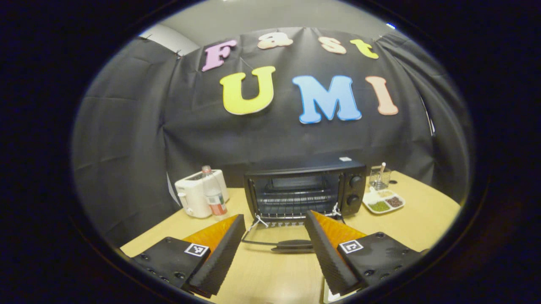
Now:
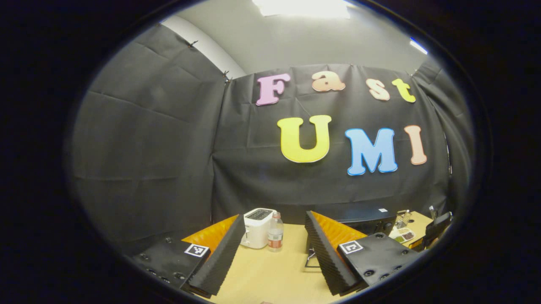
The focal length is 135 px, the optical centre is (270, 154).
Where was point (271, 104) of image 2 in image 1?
[216, 67]
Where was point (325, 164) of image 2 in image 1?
[273, 114]
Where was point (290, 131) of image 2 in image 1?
[232, 85]
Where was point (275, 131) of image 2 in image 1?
[218, 89]
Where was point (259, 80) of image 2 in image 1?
[207, 50]
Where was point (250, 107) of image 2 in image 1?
[196, 74]
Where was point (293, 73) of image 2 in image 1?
[241, 39]
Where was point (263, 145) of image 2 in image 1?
[207, 104]
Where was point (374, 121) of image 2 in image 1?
[327, 70]
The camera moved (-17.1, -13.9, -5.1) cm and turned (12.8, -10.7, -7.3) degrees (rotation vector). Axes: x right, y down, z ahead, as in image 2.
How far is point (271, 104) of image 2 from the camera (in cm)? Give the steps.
Same point in image 1: (216, 67)
Lens distortion: too large to triangulate
Depth ≈ 100.1 cm
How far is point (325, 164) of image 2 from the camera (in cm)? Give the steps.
Same point in image 1: (273, 114)
Lens distortion: too large to triangulate
Depth ≈ 75.7 cm
